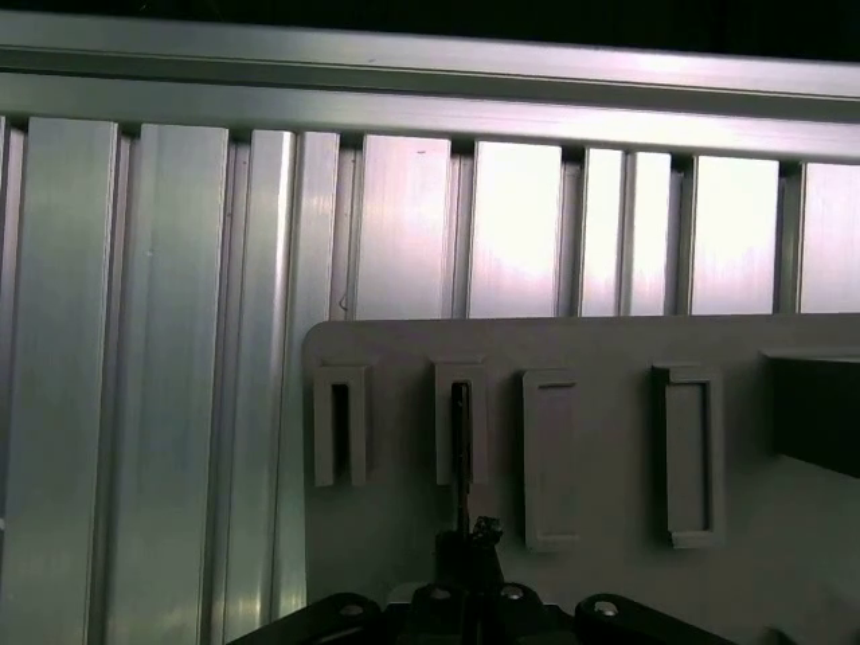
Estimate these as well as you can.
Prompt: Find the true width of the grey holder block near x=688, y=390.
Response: 0.7 in

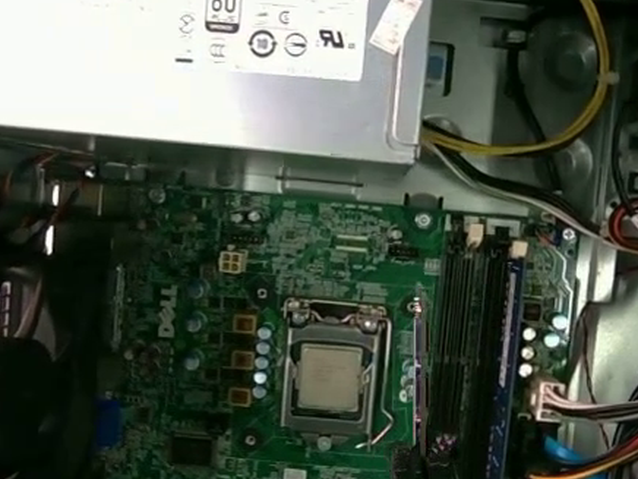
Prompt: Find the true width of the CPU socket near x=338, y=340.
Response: 1.8 in

